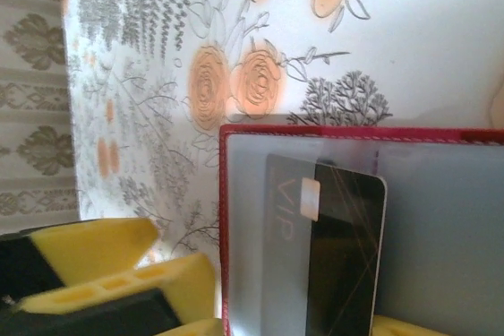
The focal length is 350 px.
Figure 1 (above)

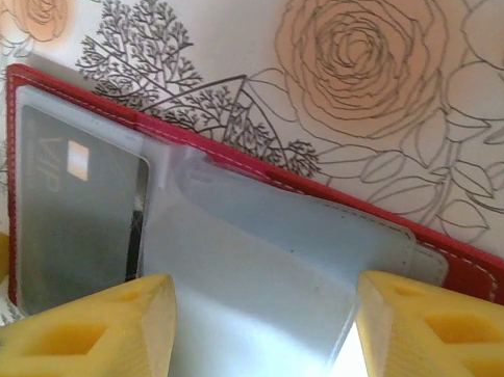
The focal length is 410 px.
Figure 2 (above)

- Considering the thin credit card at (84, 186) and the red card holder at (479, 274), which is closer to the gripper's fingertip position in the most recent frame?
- The red card holder.
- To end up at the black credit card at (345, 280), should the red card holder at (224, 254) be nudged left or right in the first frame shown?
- Right.
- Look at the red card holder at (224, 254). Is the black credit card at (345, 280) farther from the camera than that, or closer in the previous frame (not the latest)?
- Closer.
